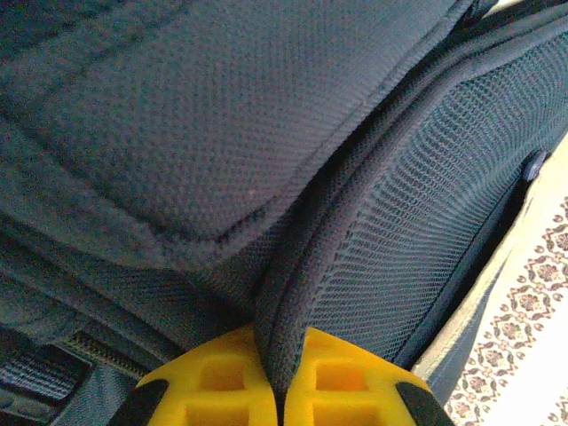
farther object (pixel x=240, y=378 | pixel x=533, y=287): pixel x=533, y=287
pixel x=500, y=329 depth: 62.5 cm
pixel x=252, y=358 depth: 7.3 cm
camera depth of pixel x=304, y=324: 7.2 cm
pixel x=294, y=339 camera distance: 7.0 cm
